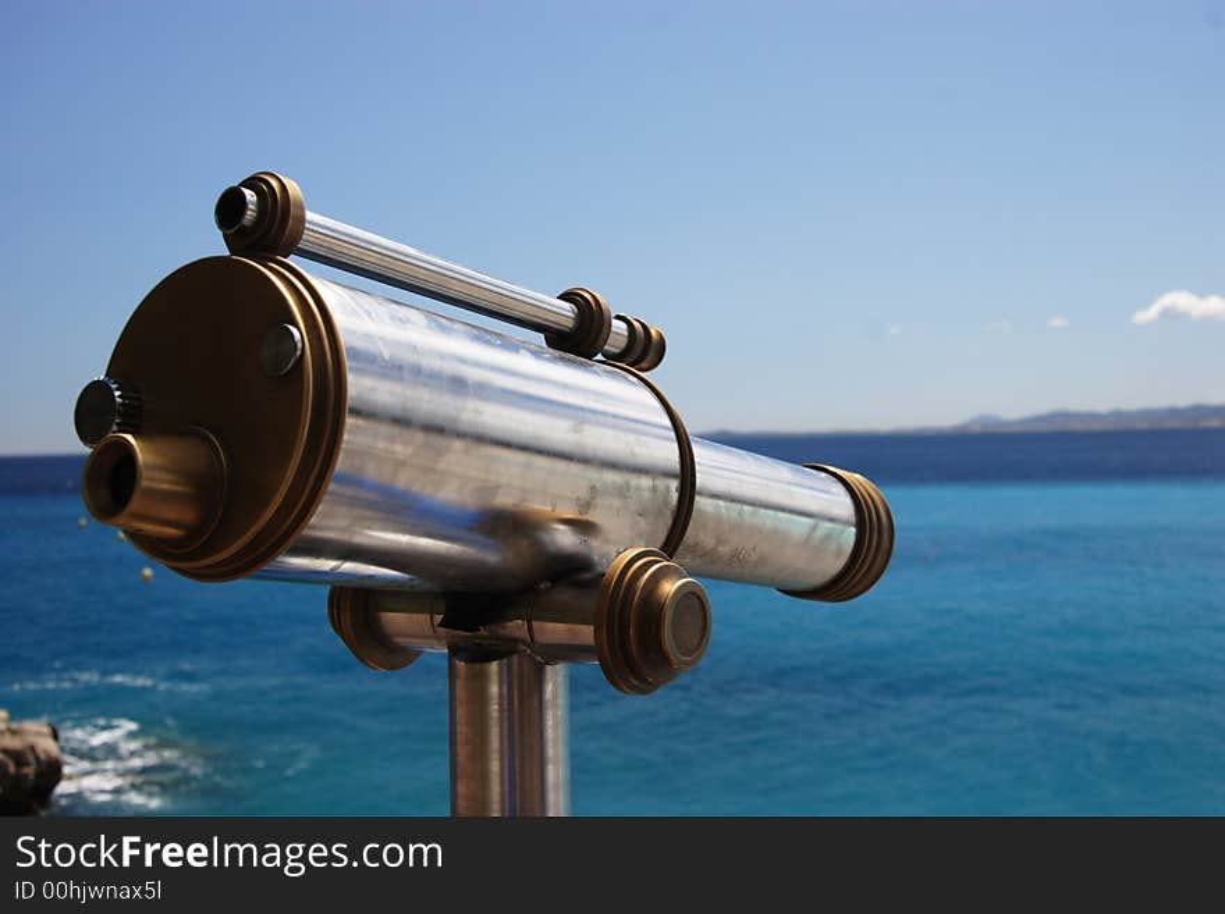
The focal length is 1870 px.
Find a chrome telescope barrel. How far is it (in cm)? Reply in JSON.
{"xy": [429, 451], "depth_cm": 117.5}
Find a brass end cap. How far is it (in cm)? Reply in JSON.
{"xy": [649, 621], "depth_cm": 124.3}
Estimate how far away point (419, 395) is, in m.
1.167
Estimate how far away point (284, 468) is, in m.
1.120
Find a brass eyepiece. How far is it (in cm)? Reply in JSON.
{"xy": [156, 484], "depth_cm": 112.2}
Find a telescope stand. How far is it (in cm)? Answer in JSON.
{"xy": [508, 735], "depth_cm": 132.1}
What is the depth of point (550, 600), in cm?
129.0
